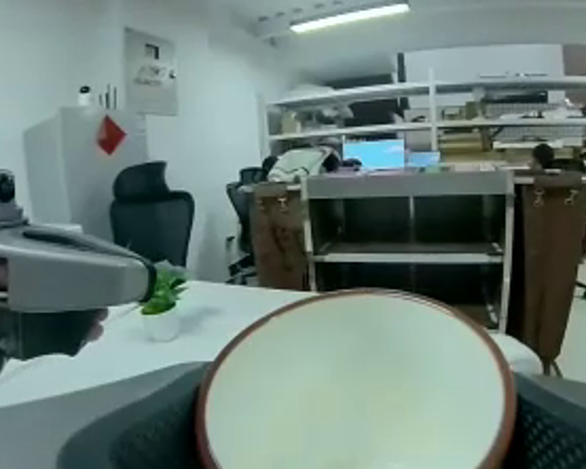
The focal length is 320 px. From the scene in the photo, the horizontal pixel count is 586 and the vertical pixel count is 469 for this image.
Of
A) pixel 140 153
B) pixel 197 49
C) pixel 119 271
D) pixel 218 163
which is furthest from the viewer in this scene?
pixel 218 163

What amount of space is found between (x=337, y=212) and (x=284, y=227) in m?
0.36

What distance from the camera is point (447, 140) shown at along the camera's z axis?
2724 mm

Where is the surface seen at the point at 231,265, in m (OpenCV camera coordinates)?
(-0.558, 0.278, 2.943)

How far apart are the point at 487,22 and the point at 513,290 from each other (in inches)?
134.51

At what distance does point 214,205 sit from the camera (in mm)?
2809

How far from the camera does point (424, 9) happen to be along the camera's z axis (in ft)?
8.69

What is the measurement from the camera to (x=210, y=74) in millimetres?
2826

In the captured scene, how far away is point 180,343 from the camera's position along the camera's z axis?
791mm

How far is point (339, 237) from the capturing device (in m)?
1.48

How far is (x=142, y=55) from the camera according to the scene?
77.56 inches

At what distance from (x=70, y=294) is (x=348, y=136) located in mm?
3607

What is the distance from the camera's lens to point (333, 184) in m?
1.10

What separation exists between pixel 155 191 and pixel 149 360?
0.85 m

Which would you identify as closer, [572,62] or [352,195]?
[352,195]

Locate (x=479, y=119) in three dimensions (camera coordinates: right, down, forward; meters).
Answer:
(1.777, -1.133, 2.632)

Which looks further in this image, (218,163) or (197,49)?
(218,163)

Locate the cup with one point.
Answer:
[354, 417]
